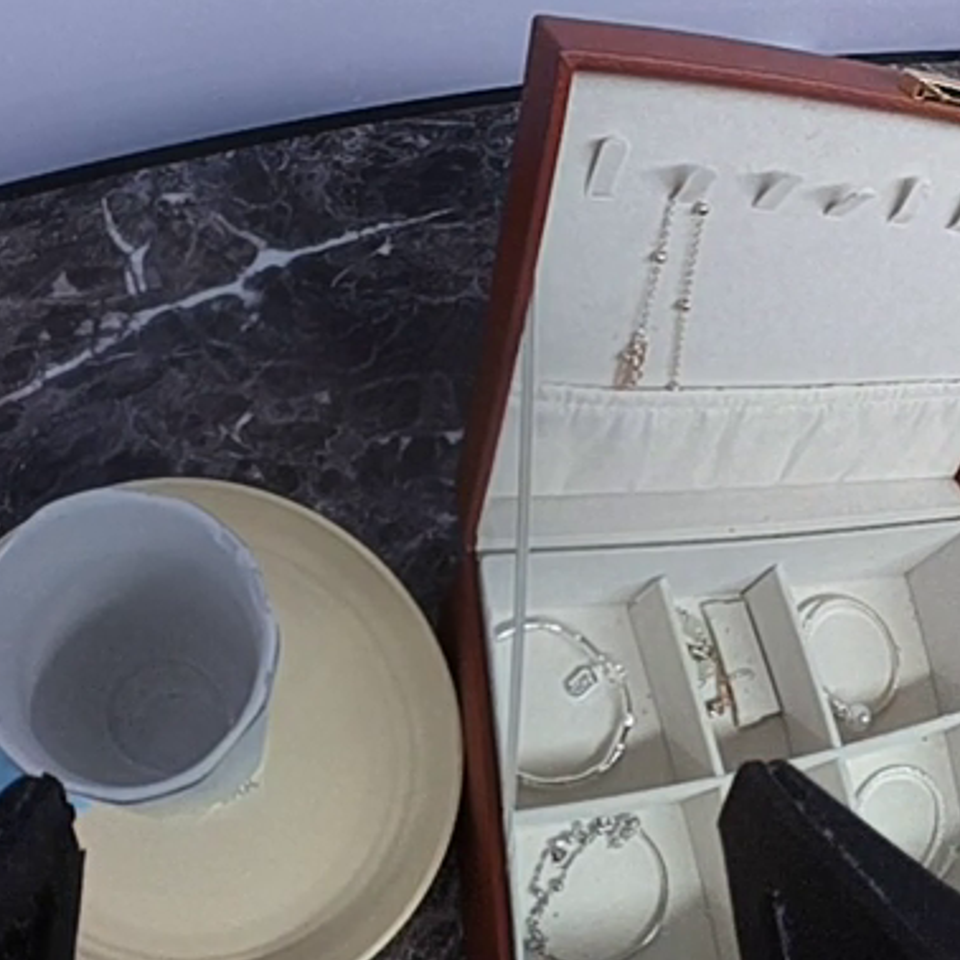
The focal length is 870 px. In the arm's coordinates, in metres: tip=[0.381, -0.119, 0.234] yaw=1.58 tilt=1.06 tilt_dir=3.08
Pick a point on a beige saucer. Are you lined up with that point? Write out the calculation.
Beige saucer: pixel (300, 874)
Spot straight below the gripper: (331, 891)
Offset right in the picture ~ -0.010 m
Offset up in the picture ~ 0.006 m
Picture right, in the arm's axes = (cos(yaw), sin(yaw)) = (cos(1.58), sin(1.58)) = (-0.009, 1.000)
Picture up, in the arm's axes = (-sin(yaw), cos(yaw)) = (-1.000, -0.009)
Move = offset right * picture right + offset up * picture up = -0.010 * (-0.009, 1.000) + 0.006 * (-1.000, -0.009) = (-0.006, -0.010) m
Goal = tip + move = (0.381, -0.119) + (-0.006, -0.010) = (0.375, -0.129) m
Distance to move = sqrt((-0.006)**2 + (-0.010)**2) = 0.012 m
Lined up (within 0.02 m)? 0.012 < 0.02, so yes
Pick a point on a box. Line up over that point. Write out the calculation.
Box: pixel (798, 285)
Spot straight below the gripper: (331, 891)
Offset right in the picture ~ 0.135 m
Offset up in the picture ~ 0.156 m
Picture right, in the arm's axes = (cos(yaw), sin(yaw)) = (cos(1.58), sin(1.58)) = (-0.009, 1.000)
Picture up, in the arm's axes = (-sin(yaw), cos(yaw)) = (-1.000, -0.009)
Move = offset right * picture right + offset up * picture up = 0.135 * (-0.009, 1.000) + 0.156 * (-1.000, -0.009) = (-0.157, 0.134) m
Goal = tip + move = (0.381, -0.119) + (-0.157, 0.134) = (0.224, 0.015) m
Distance to move = sqrt((-0.157)**2 + 0.134**2) = 0.206 m
Lined up already (within 0.02 m)? 0.206 >= 0.02, so no
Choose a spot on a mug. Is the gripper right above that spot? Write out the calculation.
Mug: pixel (120, 626)
Spot straight below the gripper: (331, 891)
Offset right in the picture ~ -0.071 m
Offset up in the picture ~ 0.080 m
Picture right, in the arm's axes = (cos(yaw), sin(yaw)) = (cos(1.58), sin(1.58)) = (-0.009, 1.000)
Picture up, in the arm's axes = (-sin(yaw), cos(yaw)) = (-1.000, -0.009)
Move = offset right * picture right + offset up * picture up = -0.071 * (-0.009, 1.000) + 0.080 * (-1.000, -0.009) = (-0.079, -0.072) m
Goal = tip + move = (0.381, -0.119) + (-0.079, -0.072) = (0.302, -0.191) m
Distance to move = sqrt((-0.079)**2 + (-0.072)**2) = 0.107 m
Lined up (within 0.02 m)? 0.107 >= 0.02, so no
